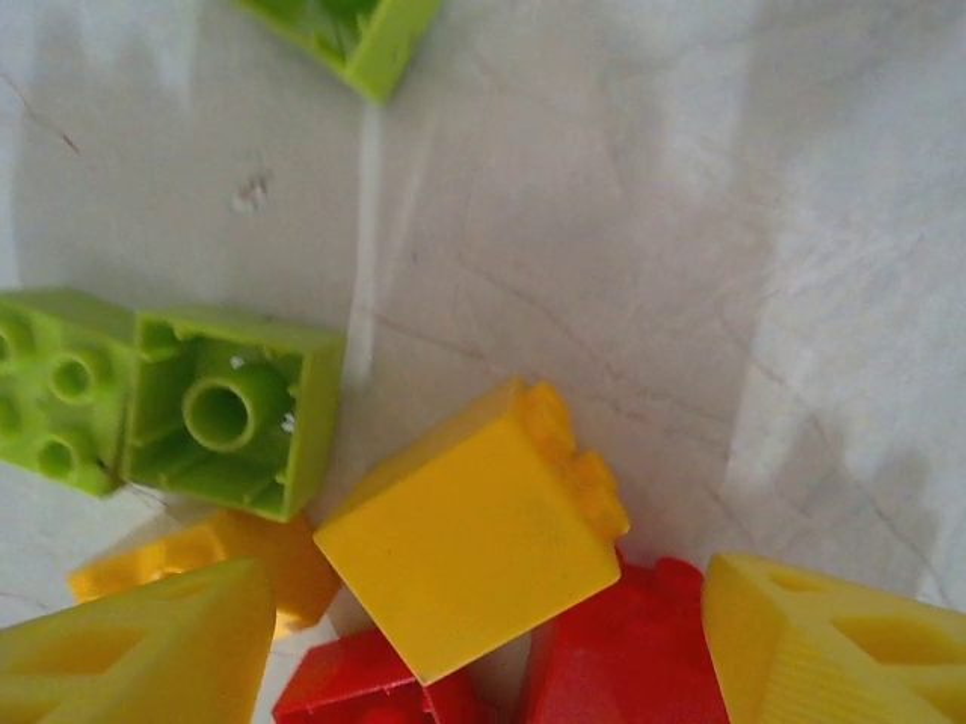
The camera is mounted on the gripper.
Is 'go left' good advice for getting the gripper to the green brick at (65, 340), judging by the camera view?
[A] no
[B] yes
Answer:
[B] yes
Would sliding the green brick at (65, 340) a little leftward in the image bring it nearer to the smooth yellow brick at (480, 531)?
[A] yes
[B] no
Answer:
[B] no
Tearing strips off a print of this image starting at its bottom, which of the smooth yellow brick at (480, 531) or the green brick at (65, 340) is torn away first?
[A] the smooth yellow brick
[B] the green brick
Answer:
[A] the smooth yellow brick
